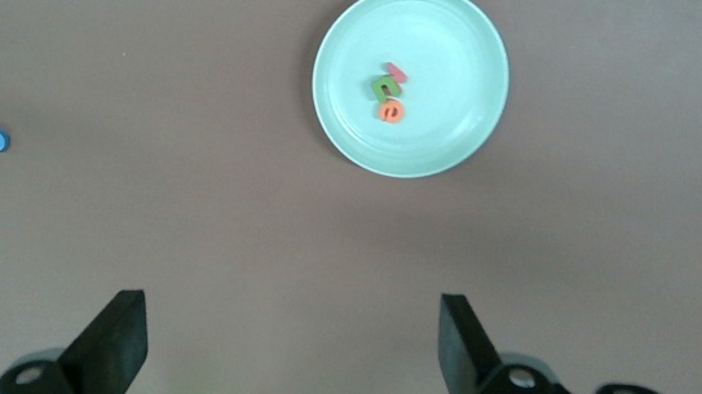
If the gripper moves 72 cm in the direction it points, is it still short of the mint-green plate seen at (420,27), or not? no
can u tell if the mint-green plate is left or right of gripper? right
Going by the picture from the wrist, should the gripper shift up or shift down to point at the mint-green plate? up
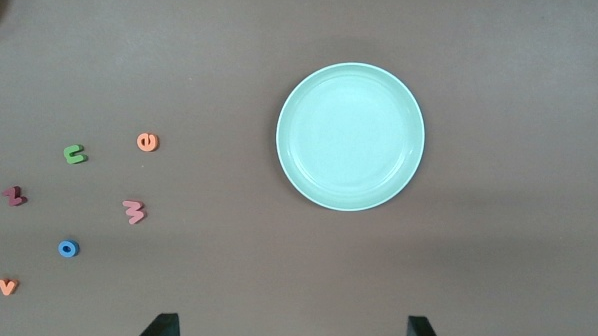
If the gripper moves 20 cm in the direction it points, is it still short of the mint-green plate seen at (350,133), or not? yes
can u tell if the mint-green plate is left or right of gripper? right
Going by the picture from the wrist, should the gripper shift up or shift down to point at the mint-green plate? up
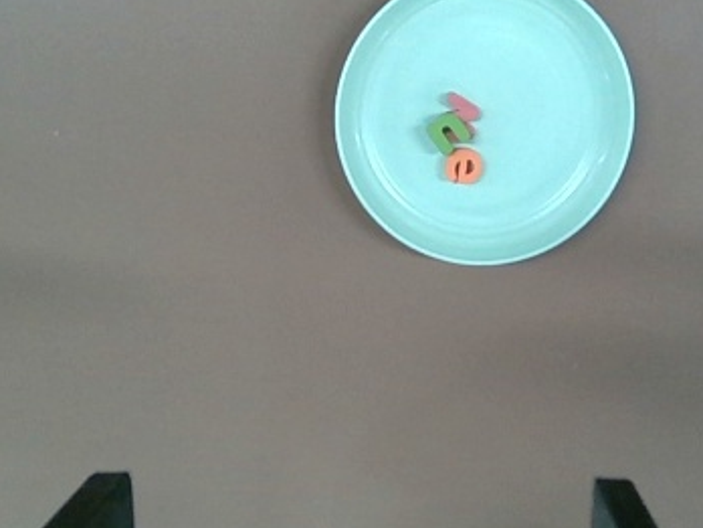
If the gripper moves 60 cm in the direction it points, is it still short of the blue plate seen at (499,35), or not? no
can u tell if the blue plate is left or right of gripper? right
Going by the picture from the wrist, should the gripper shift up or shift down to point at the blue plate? up
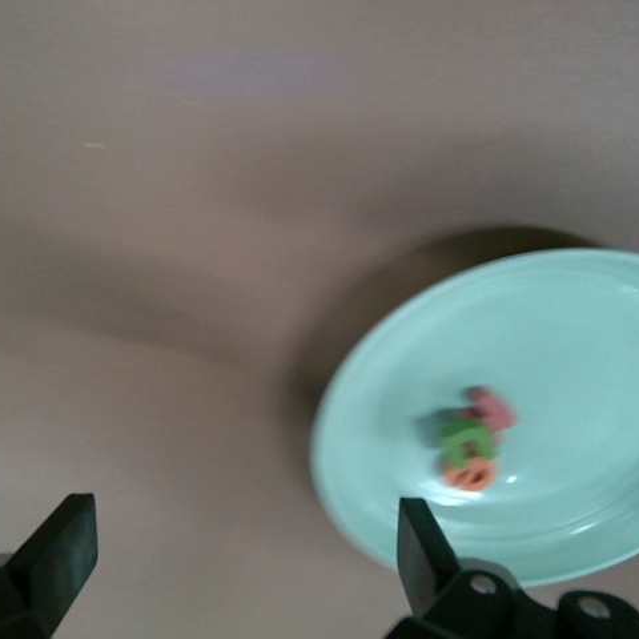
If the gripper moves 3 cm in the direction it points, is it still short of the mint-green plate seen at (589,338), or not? yes
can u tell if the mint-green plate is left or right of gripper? right
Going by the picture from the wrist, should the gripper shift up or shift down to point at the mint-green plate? up
